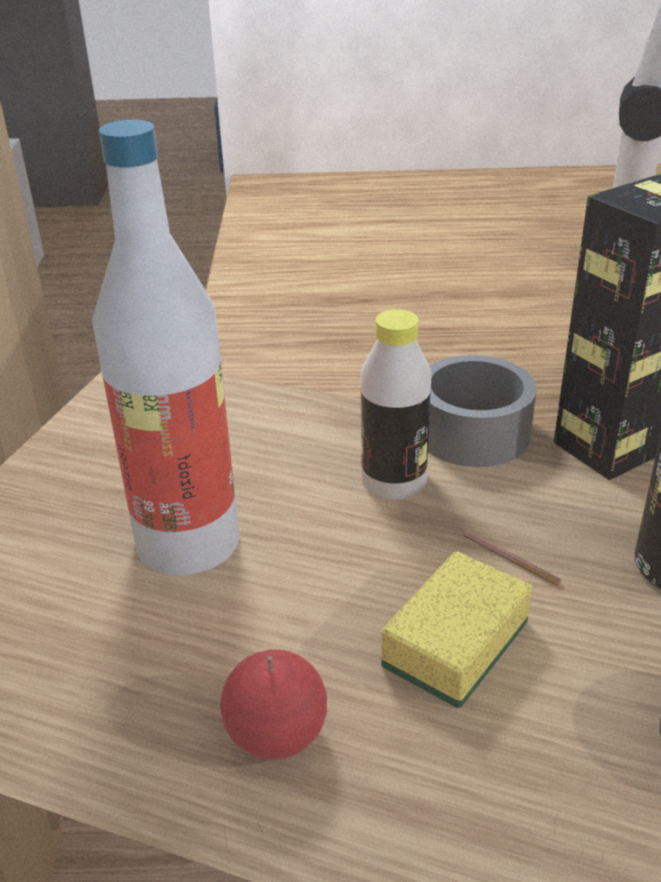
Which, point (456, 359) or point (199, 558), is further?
point (456, 359)

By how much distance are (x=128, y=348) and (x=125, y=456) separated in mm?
88

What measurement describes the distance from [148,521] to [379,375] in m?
0.191

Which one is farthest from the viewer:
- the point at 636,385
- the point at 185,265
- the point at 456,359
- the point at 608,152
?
the point at 608,152

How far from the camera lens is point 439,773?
527 mm

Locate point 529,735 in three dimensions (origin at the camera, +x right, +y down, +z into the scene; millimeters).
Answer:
(116, 171, 546)

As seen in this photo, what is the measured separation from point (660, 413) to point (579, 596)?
0.181 metres

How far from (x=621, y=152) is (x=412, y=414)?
1.531ft

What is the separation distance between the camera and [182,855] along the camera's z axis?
490 millimetres

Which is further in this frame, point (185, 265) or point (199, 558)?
point (199, 558)

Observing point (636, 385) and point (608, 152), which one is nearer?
point (636, 385)

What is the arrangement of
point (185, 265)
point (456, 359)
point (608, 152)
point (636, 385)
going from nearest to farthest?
point (185, 265)
point (636, 385)
point (456, 359)
point (608, 152)

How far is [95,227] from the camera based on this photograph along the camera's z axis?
3484 millimetres

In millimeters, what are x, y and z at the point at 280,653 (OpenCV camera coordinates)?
(-29, 120, 532)

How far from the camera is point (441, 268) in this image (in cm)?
106.0

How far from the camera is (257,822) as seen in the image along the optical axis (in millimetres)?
505

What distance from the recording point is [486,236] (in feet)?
3.705

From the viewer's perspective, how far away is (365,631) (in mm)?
615

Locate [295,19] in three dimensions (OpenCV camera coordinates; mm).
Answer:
(-45, -541, 1208)

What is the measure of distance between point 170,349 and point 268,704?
21.3 centimetres

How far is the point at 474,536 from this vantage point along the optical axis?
681 mm

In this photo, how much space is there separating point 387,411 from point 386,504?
81 millimetres

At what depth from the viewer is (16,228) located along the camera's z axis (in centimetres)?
133.9
